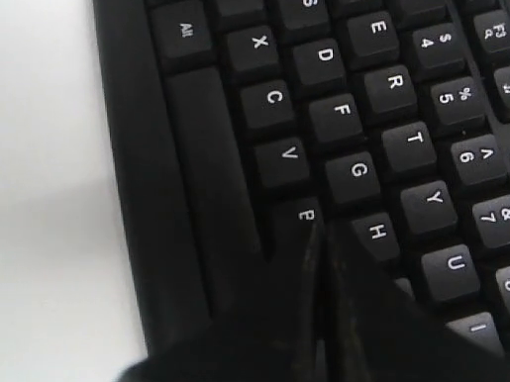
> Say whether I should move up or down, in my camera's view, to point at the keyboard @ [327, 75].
Up.
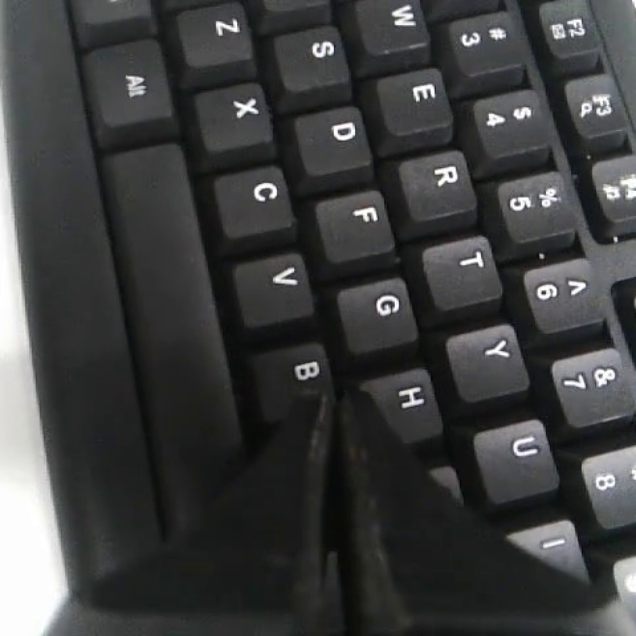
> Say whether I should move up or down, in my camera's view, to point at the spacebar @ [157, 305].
Up.
